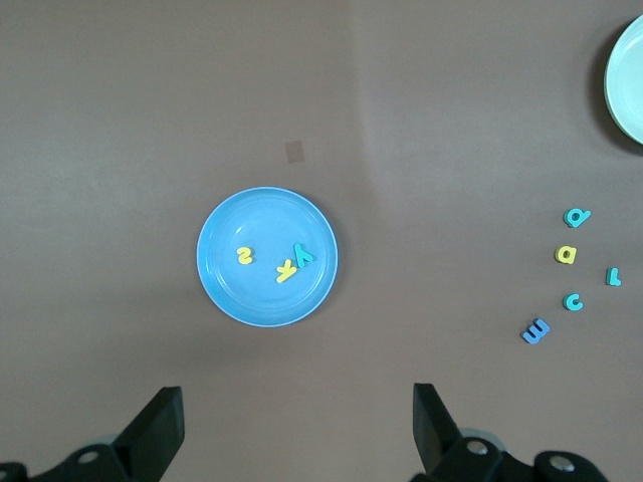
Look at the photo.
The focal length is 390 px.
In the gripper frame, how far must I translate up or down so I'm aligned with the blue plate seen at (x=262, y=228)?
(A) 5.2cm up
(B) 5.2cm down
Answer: A
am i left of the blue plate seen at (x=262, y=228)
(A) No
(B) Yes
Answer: A
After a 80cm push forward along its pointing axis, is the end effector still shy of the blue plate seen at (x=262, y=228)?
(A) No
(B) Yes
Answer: A
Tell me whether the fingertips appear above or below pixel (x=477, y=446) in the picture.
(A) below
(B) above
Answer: B
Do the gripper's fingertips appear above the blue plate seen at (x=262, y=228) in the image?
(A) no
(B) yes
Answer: A
